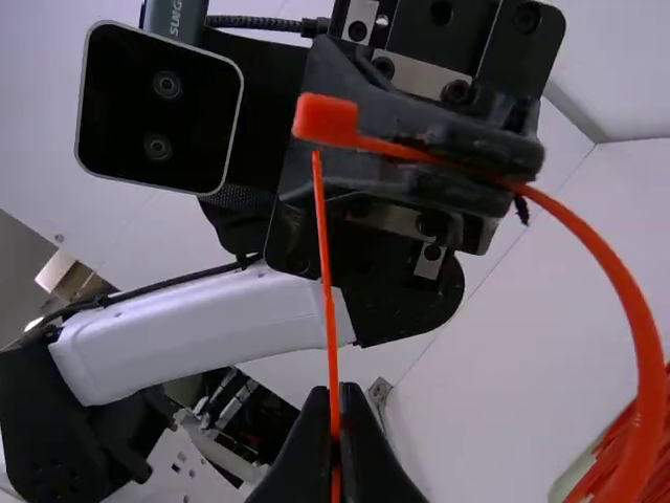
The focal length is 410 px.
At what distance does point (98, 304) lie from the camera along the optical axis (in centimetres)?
27.6

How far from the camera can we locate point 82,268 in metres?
2.714

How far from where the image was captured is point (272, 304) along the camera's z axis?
0.233 metres

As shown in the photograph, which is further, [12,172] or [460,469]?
[12,172]

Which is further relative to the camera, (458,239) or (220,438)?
(220,438)

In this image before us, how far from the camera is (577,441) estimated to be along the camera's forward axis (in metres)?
0.438

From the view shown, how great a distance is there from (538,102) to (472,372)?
0.611 metres

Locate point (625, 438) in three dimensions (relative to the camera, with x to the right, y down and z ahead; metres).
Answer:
(0.280, 0.176, 0.393)

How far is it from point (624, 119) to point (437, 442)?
626 mm

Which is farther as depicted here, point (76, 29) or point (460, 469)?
point (76, 29)

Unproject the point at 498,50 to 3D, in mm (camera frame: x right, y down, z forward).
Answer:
(46, -58, 115)

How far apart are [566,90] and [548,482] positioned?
0.658 metres

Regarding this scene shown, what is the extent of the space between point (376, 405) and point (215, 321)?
0.637 meters

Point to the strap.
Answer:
(632,304)

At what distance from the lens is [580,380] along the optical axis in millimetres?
481

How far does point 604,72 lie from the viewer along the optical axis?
25.23 inches

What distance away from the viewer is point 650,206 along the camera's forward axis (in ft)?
1.849

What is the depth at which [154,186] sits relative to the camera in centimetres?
12.3
